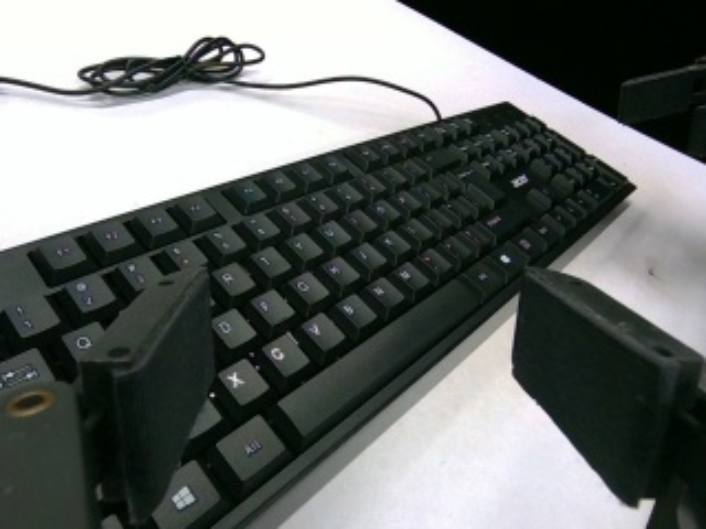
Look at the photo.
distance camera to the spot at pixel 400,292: 210 mm
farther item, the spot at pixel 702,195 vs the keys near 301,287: the spot at pixel 702,195
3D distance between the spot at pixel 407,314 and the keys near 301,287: 47 mm
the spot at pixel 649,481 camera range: 70 mm
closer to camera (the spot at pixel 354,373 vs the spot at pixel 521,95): the spot at pixel 354,373
